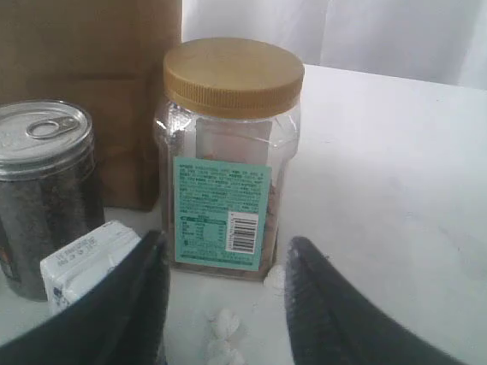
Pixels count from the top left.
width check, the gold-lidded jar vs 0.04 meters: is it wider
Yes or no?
Yes.
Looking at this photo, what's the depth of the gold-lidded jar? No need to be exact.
0.26 meters.
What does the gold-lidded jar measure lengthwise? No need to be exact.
0.18 meters.
